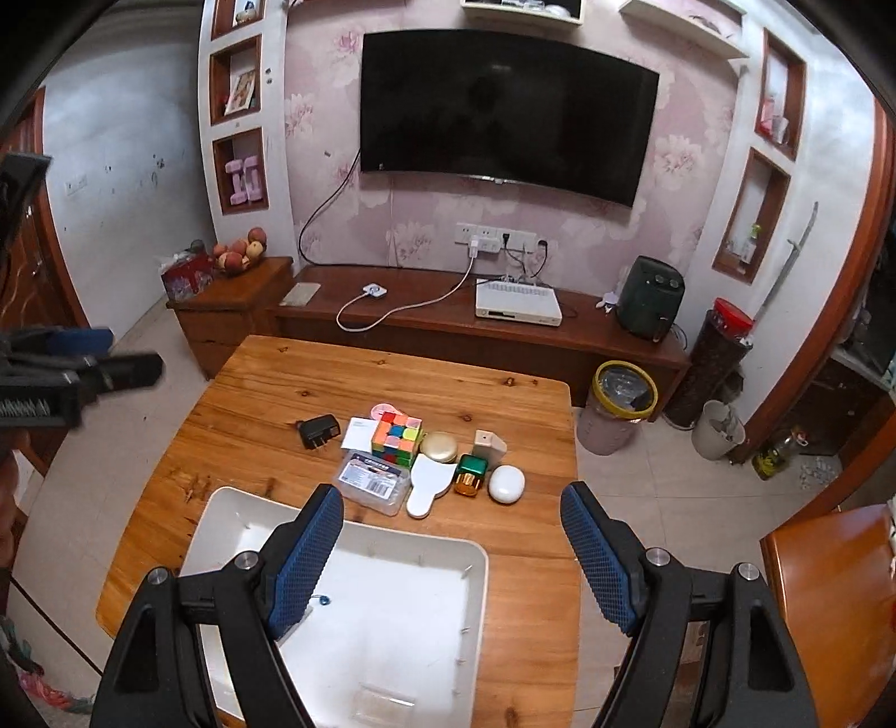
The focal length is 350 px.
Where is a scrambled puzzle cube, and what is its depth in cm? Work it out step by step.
Pixel: (399, 433)
Edge pixels: (388, 461), (405, 415)
Span in pixels = √((405 − 388)² + (461 − 415)²) = 49 px
Actual span ≈ 6.4 cm
Distance = focal length × actual span / span in pixels = 350 × 6.4 / 49 = 45.7 cm
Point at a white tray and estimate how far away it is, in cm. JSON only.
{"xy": [399, 630], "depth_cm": 31.0}
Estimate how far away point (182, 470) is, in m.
0.405
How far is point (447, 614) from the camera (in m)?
0.329
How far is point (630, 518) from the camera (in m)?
1.091
